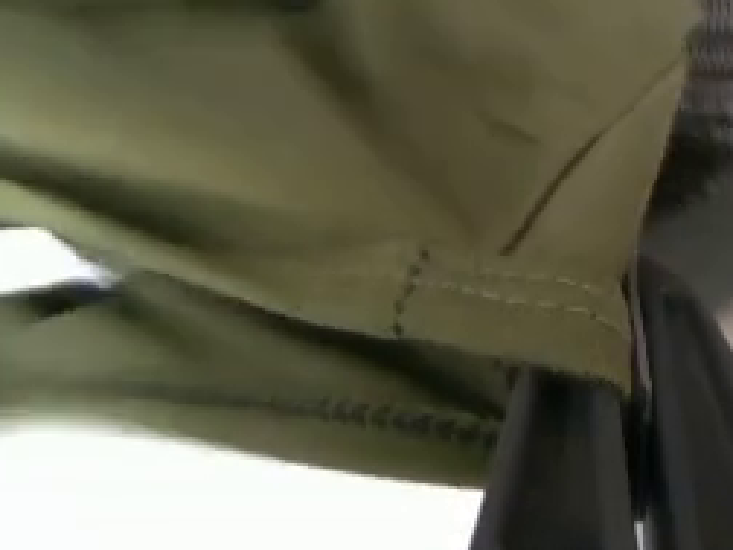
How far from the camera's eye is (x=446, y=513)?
2.597 ft

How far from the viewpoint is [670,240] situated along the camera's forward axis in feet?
1.867

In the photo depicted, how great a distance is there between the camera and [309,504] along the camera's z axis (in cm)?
75.6

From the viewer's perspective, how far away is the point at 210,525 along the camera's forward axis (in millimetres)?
735

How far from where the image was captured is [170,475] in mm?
718

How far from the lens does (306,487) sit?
29.61 inches
